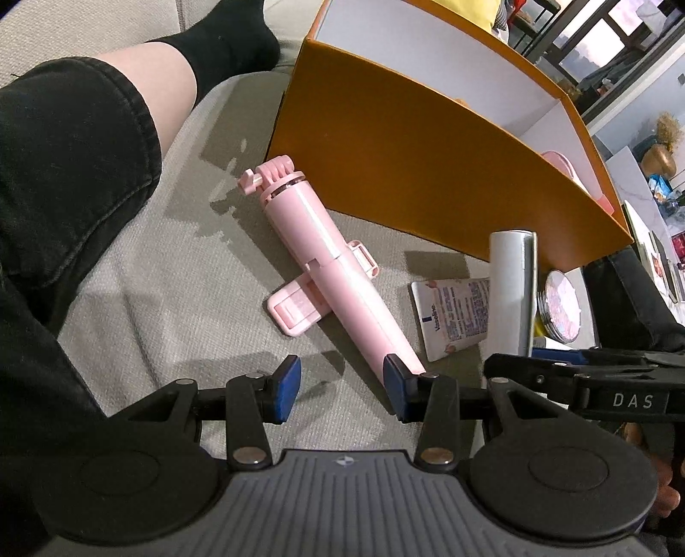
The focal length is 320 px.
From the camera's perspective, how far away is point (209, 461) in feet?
0.181

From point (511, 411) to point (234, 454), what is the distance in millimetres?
70

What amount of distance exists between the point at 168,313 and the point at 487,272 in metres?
0.255

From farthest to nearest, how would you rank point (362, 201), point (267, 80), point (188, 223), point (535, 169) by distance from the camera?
1. point (267, 80)
2. point (362, 201)
3. point (188, 223)
4. point (535, 169)

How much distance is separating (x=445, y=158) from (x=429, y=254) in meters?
0.094

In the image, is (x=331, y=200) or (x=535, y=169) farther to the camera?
(x=331, y=200)

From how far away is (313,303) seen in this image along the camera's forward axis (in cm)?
19.0

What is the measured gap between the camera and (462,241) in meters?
0.246

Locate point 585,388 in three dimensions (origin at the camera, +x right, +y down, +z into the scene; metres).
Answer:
(0.114, 0.048, 0.113)

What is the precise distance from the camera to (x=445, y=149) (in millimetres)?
162

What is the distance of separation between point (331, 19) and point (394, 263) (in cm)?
26.5

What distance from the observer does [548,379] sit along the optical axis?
0.439ft

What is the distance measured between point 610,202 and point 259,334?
1.061 feet

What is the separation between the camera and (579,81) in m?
2.266

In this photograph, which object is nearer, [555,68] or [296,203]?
[296,203]

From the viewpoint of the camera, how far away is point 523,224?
21.1 centimetres

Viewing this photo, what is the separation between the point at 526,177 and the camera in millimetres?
167

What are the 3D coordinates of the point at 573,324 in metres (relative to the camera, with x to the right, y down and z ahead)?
(0.217, 0.036, 0.243)

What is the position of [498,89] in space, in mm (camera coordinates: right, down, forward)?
(186, -235, 297)

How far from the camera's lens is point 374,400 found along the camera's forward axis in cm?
19.3

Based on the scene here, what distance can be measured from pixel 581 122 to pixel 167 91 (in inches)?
15.70

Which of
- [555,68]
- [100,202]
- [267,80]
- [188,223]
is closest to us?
[100,202]

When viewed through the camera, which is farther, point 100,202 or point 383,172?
point 383,172
